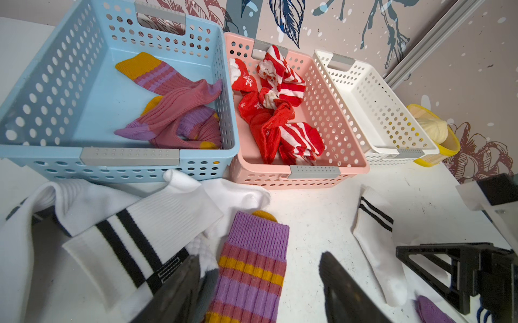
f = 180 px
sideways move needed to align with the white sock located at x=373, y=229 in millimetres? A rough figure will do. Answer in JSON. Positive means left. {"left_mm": -206}
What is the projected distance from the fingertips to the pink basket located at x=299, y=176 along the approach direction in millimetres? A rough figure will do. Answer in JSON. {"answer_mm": 136}
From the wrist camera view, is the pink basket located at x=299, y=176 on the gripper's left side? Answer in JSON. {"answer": false}
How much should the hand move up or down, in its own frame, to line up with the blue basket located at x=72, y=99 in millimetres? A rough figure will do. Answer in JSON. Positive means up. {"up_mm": 44}
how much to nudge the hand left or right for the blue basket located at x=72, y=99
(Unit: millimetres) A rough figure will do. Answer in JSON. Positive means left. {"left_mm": 246}
